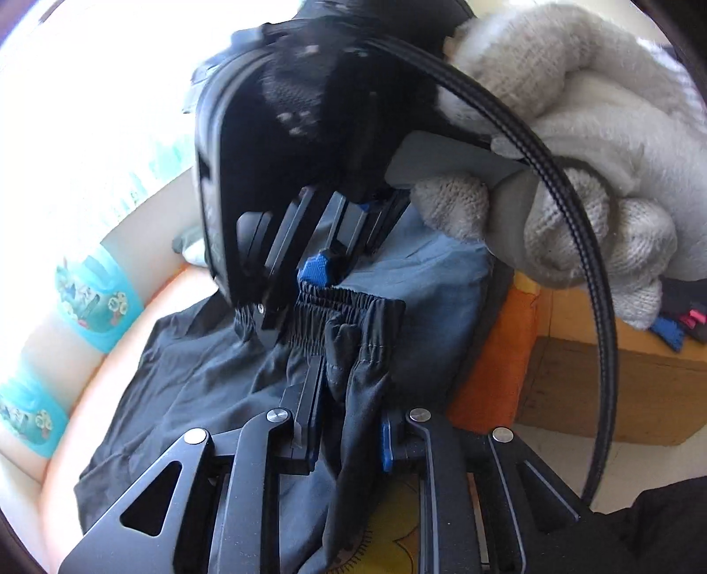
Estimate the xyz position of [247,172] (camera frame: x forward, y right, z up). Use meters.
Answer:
(0.058, -0.024, 0.029)

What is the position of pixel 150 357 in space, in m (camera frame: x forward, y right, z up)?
(0.238, -0.219, -0.071)

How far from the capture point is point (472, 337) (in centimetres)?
13.5

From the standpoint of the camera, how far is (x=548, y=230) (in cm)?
4.9

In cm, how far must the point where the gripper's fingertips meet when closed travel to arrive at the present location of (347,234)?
6.5

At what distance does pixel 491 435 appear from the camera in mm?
66

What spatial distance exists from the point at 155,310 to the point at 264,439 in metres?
0.496

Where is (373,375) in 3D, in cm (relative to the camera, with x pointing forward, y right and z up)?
(9.3, 0.9, -2.9)

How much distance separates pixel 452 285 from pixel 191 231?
60.5cm

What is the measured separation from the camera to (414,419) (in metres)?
0.077

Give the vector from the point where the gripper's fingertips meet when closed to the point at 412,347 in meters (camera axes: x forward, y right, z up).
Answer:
(0.001, 0.032, 0.008)

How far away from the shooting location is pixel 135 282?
475mm

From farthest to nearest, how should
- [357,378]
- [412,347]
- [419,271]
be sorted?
[419,271]
[412,347]
[357,378]

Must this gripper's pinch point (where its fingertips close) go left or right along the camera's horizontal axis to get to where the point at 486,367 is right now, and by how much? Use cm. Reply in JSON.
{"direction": "right", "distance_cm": 8.5}

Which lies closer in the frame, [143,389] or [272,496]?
[272,496]

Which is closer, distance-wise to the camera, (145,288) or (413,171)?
(413,171)

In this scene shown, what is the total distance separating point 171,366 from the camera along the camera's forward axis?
0.722 feet

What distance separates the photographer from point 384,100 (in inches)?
1.95

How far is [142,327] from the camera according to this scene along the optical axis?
0.394 meters

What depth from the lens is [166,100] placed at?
0.471 meters

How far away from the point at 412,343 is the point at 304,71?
123 mm

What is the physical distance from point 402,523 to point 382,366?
8.6 cm

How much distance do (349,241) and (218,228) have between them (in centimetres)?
7.9

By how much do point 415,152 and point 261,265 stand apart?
2.65 inches

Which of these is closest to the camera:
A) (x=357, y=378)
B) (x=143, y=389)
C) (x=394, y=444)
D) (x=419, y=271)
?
(x=394, y=444)

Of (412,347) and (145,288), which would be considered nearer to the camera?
(412,347)

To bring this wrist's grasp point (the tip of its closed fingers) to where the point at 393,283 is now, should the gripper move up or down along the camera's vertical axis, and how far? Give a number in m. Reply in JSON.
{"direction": "up", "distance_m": 0.042}
